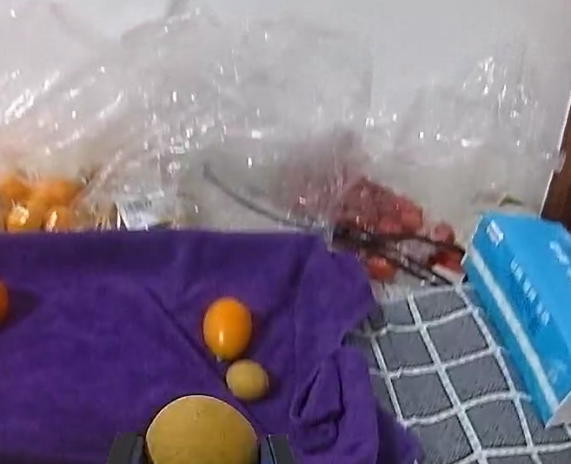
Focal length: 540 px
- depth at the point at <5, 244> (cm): 38
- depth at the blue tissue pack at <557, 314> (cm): 31
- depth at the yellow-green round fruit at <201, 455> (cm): 10
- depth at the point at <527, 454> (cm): 28
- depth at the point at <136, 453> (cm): 9
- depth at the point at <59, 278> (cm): 38
